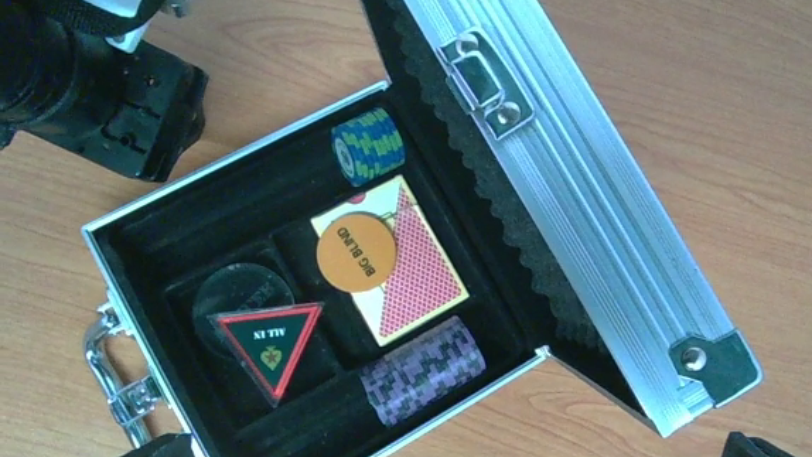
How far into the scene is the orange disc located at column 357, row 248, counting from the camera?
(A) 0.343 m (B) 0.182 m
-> (A)
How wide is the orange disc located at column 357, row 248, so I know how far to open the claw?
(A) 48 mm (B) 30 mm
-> (A)
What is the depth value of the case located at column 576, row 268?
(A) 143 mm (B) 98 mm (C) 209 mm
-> (A)
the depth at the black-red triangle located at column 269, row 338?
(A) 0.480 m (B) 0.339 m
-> (B)
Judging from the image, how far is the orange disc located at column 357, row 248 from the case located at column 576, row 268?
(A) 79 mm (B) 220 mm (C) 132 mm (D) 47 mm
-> (B)
